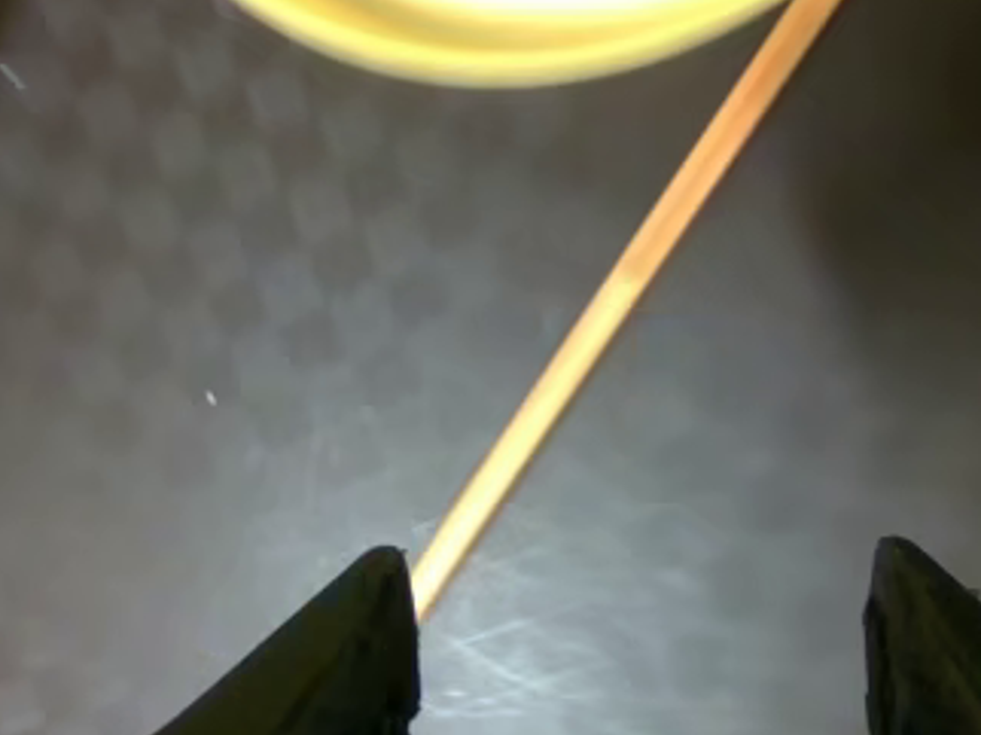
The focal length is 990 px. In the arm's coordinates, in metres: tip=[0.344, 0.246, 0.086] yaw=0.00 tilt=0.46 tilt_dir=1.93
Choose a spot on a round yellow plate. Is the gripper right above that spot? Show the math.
Round yellow plate: pixel (431, 38)
Spot straight below the gripper: (707, 450)
Gap right in the image ≈ -0.051 m
Gap up in the image ≈ 0.077 m
Image right, in the arm's axes = (cos(yaw), sin(yaw)) = (cos(0.00), sin(0.00)) = (1.000, 0.000)
Image up, in the arm's axes = (-sin(yaw), cos(yaw)) = (0.000, 1.000)
Move = gap right × image right + gap up × image up = -0.051 × (1.000, 0.000) + 0.077 × (0.000, 1.000) = (-0.051, 0.077) m
Goal = tip + move = (0.344, 0.246) + (-0.051, 0.077) = (0.293, 0.323) m
Distance to move = √((-0.051)² + 0.077²) = 0.092 m
Lined up (within 0.02 m)? 0.092 ≥ 0.02, so no
